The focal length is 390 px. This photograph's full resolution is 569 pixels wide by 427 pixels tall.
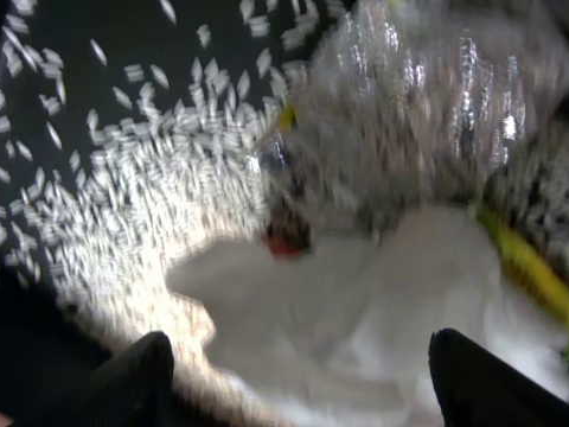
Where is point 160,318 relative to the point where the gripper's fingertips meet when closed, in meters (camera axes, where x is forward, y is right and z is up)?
(0.069, -0.055, -0.010)

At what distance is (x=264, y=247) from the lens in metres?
0.15

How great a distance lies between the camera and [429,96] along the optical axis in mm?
126

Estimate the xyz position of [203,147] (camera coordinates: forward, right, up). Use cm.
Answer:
(14.3, -3.0, 2.4)

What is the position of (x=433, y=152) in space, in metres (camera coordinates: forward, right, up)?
(0.130, 0.051, 0.021)

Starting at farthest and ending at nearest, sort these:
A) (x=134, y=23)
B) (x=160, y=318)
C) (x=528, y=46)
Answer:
1. (x=160, y=318)
2. (x=134, y=23)
3. (x=528, y=46)

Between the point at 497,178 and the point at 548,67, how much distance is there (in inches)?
1.47

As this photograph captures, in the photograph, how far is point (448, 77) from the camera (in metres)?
0.12

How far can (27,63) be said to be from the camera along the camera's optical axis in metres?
0.15

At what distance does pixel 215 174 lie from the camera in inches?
5.71

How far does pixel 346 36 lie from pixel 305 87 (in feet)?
0.07

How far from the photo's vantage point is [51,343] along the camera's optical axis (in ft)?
0.56

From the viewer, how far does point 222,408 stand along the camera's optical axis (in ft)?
0.56

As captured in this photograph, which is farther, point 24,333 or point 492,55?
point 24,333

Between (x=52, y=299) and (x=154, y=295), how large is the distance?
4.9 cm

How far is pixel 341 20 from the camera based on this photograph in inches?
4.94

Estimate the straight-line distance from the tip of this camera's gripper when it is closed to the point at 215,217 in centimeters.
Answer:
6.9

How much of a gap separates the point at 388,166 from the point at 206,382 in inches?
4.67

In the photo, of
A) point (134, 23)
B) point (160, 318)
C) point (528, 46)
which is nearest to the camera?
point (528, 46)

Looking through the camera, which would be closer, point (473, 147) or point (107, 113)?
point (473, 147)

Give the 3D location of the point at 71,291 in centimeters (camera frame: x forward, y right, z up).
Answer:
(16.9, -9.2, -3.3)

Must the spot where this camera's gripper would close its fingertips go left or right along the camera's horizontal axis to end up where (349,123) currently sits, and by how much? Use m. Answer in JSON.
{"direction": "right", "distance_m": 0.019}

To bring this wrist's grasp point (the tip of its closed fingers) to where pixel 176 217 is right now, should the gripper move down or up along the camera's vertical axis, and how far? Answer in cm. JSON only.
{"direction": "up", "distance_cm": 3.2}

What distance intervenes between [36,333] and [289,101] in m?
0.15

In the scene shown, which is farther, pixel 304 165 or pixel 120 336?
pixel 120 336

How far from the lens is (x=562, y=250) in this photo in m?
0.13
